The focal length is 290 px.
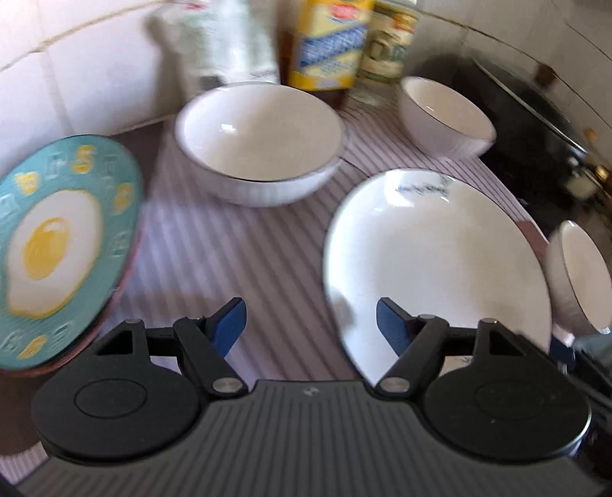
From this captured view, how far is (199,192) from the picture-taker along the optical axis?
21.7cm

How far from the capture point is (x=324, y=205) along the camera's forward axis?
22.9 centimetres

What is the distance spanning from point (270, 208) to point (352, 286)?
8.9 cm

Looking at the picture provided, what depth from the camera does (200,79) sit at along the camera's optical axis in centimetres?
22.2

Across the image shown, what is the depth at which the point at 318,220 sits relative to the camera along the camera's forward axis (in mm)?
220

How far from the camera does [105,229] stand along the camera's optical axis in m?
0.17

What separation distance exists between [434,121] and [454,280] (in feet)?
0.48

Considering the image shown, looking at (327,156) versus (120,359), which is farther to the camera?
(327,156)

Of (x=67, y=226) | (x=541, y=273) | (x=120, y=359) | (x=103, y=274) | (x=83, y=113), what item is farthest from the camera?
(x=83, y=113)

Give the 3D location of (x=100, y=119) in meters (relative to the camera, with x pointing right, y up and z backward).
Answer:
(-0.224, 0.127, -0.228)

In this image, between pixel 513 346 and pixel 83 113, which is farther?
pixel 83 113

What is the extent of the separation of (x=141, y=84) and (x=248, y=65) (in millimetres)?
115

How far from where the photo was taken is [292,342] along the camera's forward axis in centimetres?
16.7

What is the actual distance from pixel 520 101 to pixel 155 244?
0.41m

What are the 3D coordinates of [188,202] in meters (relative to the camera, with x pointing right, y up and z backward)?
(-0.094, 0.028, -0.210)

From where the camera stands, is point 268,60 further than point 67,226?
Yes

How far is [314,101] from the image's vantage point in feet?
0.70

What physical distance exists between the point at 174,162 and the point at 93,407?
0.746 ft

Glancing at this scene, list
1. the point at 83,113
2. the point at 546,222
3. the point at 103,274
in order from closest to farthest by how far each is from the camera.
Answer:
the point at 103,274, the point at 83,113, the point at 546,222

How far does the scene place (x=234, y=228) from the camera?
204 millimetres

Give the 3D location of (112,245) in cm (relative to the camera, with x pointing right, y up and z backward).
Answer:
(-12.9, -0.5, -15.6)

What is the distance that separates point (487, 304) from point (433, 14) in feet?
1.36

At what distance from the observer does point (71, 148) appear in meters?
0.18
